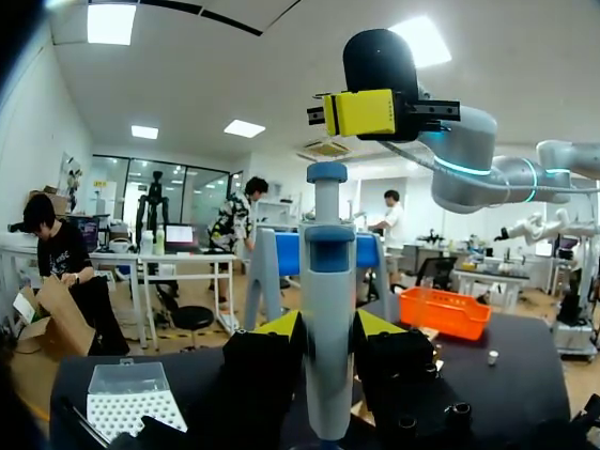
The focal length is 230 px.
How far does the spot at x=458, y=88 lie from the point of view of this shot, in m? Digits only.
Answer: 1.664
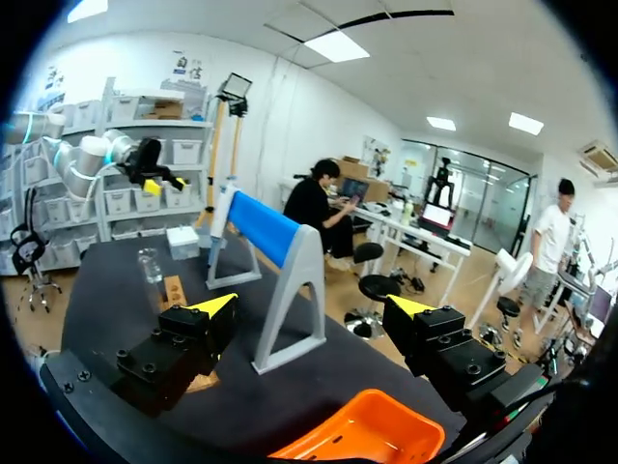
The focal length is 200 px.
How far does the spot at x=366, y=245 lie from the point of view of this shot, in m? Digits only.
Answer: 1.470
